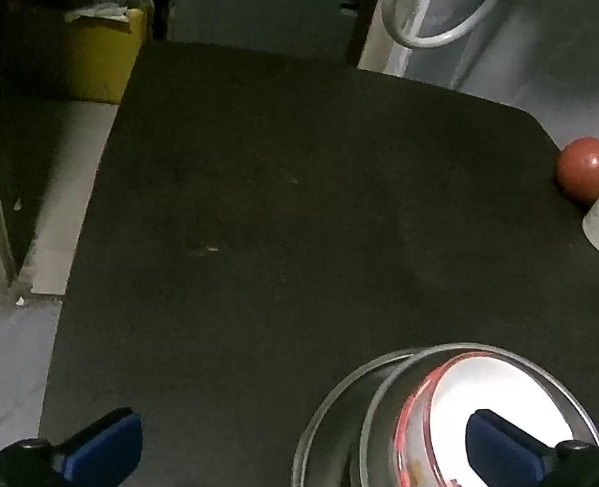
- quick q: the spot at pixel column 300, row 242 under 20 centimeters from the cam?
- No.
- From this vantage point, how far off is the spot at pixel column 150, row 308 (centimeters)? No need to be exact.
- About 28 centimeters from the camera.
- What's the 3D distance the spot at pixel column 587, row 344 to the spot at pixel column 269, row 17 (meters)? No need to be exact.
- The distance is about 1.00 meters.
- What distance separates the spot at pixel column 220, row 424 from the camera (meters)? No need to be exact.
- Depth: 0.24 meters.
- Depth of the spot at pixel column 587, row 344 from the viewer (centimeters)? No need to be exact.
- Somewhere near 33 centimeters.
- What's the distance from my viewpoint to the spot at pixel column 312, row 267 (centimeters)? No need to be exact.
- I'd estimate 33 centimeters.
